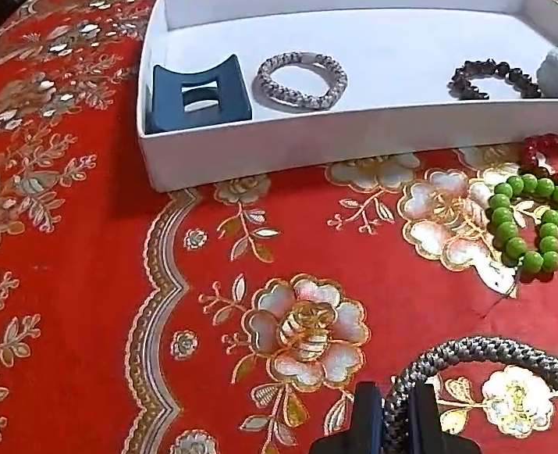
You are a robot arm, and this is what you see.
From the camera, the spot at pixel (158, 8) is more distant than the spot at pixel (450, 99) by 53 mm.
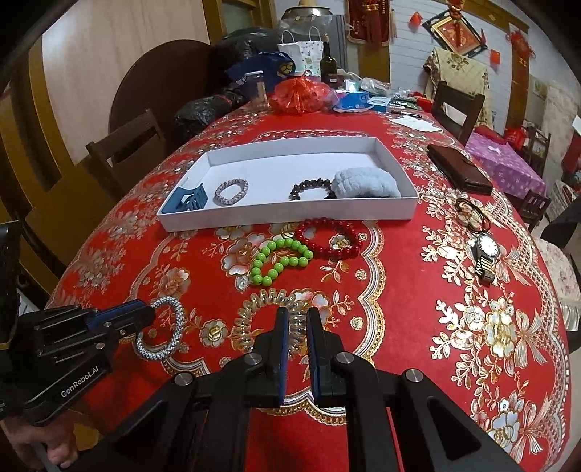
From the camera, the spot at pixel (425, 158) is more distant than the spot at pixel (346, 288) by 164 mm.
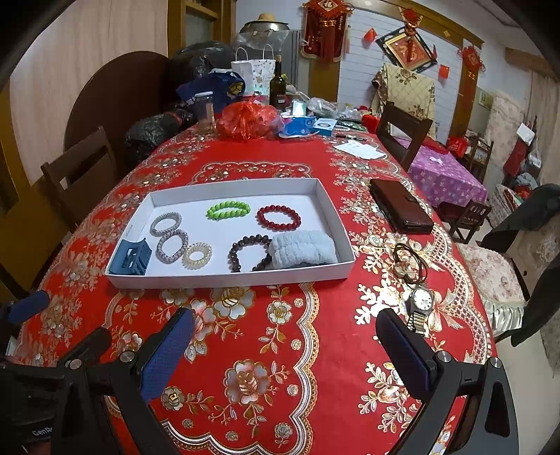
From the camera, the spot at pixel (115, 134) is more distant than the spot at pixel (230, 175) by 244 mm.
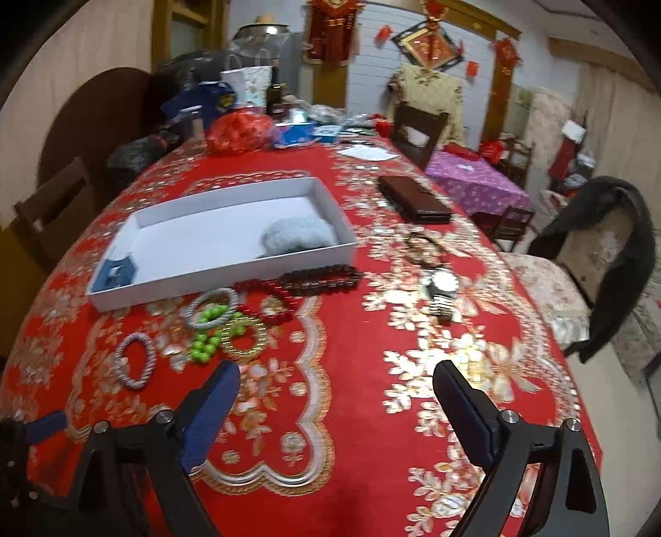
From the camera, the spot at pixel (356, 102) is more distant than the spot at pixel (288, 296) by 1938 mm.
